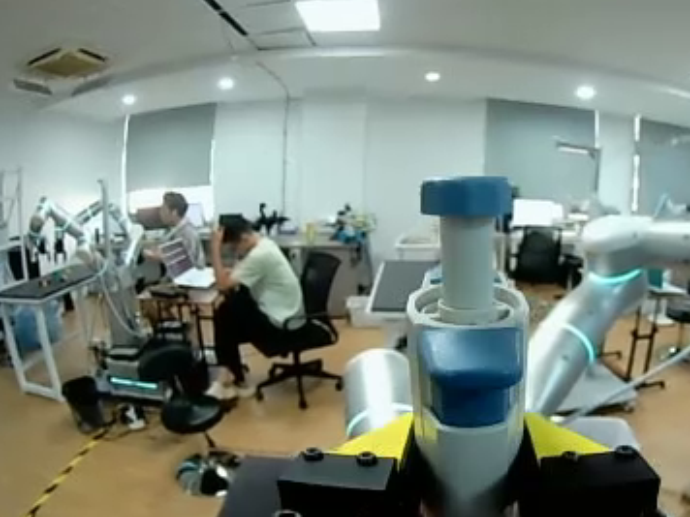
Would you say the spot at (231,376) or the spot at (198,198) is farther from the camera? Reply in plain English.
The spot at (198,198), by depth.
Distance between the spot at (198,198) and the spot at (353,347) please
(Unit: cm) Reply in plain English.
Around 346 centimeters, point to point.
From the camera, how far is the spot at (636,192) (cm)? Reply in plain English.
488 centimeters, roughly.
The spot at (353,347) is less than 200 centimeters from camera, true?
nope
depth from camera for the spot at (442,146)
(Unit: cm) Reply in plain English.
It's 510 centimeters away.
please estimate depth for the spot at (460,136)
(Unit: cm) Reply in plain English.
Roughly 506 centimeters.
From the spot at (442,146), how far is the spot at (636,192) (cm)? Reply in plain English.
roughly 302 centimeters
Tell me the distance from the camera to the spot at (656,165). (Unit: cm) Reply in plain English.
Around 477 centimeters.
